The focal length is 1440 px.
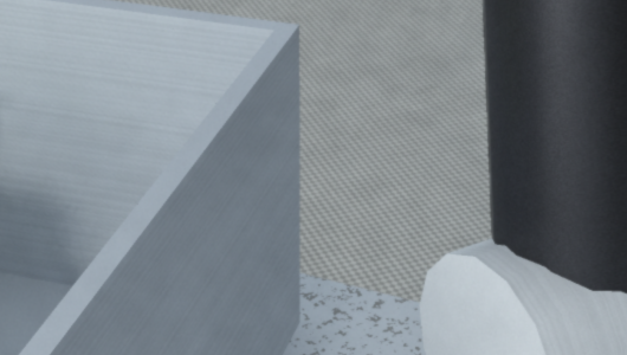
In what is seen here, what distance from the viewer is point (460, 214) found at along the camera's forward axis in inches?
90.71

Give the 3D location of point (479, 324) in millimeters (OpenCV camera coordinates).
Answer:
(65, 58, 566)

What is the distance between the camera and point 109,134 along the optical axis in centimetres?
72.1

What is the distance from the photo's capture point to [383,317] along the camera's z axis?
29.87 inches

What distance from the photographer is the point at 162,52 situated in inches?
27.09

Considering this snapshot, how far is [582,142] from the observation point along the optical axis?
1.724 feet

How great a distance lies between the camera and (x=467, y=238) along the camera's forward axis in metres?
2.244

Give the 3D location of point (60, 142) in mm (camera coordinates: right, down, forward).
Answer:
(-128, -18, 733)

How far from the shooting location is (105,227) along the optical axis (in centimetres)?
75.1

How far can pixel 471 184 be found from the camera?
2.387 meters

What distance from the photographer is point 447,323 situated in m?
0.587
